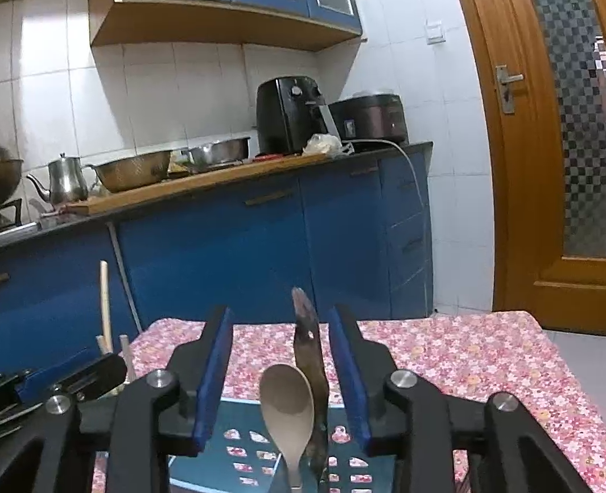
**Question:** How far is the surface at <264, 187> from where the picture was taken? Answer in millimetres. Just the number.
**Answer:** 795

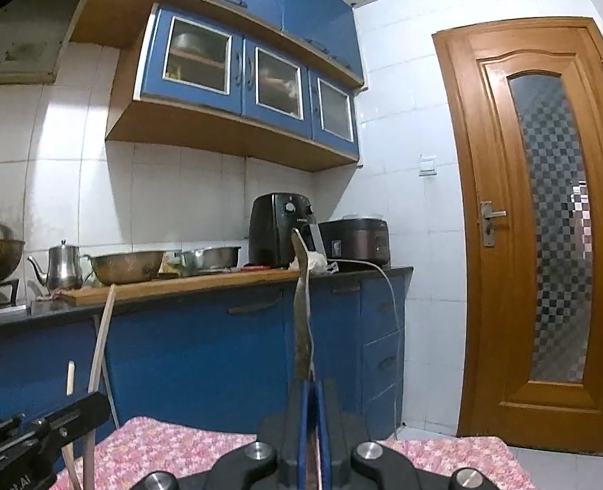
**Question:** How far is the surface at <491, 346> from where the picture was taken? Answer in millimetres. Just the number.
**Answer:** 1124

